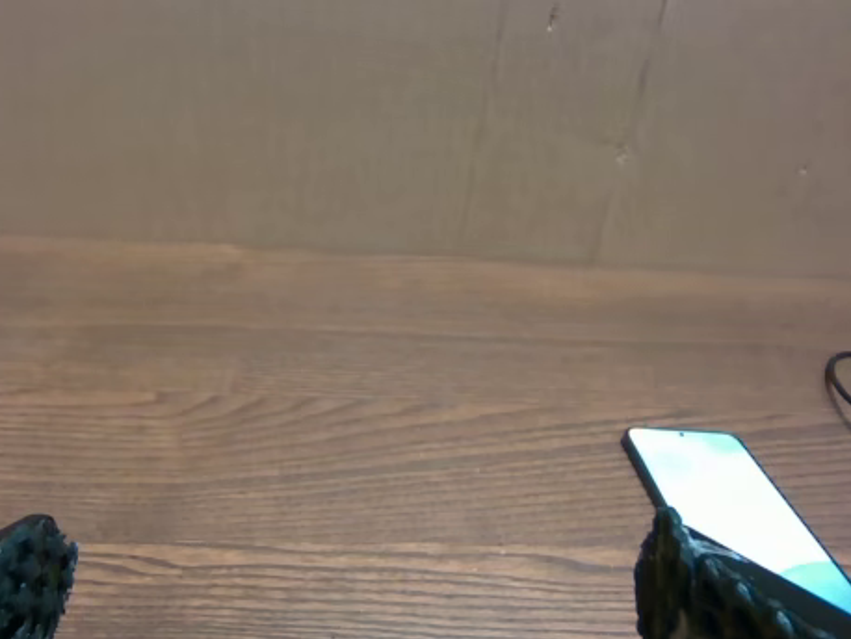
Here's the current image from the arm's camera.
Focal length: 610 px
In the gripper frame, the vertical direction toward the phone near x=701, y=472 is down.
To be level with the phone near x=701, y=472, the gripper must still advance 21.5 cm.
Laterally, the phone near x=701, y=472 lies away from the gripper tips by 20.3 cm right.
